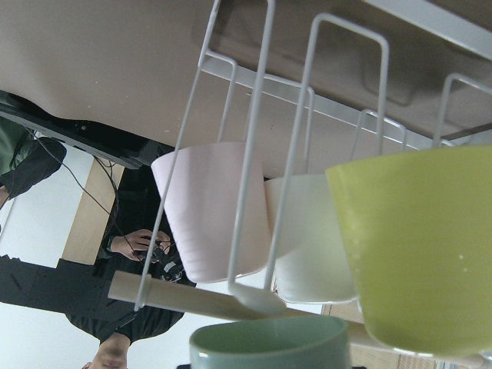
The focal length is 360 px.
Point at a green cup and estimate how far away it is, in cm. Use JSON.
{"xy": [311, 350], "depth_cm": 13.3}
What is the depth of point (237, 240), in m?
0.174
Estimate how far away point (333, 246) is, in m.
0.221
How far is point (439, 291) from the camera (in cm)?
14.0
